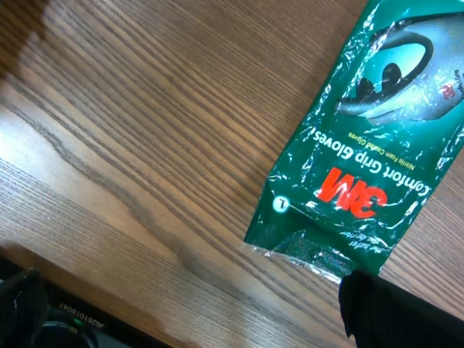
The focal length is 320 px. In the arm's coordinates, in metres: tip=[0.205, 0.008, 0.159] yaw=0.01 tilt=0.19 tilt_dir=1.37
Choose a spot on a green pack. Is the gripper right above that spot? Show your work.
Green pack: at (415, 81)
Going straight down, the gripper lands at: (188, 158)
Offset right in the image ≈ 0.171 m
Offset up in the image ≈ 0.064 m
Image right, in the arm's axes = (cos(yaw), sin(yaw)) = (cos(0.01), sin(0.01)) = (1.000, 0.010)
Image up, in the arm's axes = (-sin(yaw), cos(yaw)) = (-0.010, 1.000)
Move = offset right · image right + offset up · image up = 0.171 · (1.000, 0.010) + 0.064 · (-0.010, 1.000) = (0.170, 0.066) m
New position = tip + move = (0.205, 0.008) + (0.170, 0.066) = (0.375, 0.074) m
Length of the move = √(0.170² + 0.066²) = 0.182 m
Lined up (within 0.02 m)? 0.182 ≥ 0.02, so no
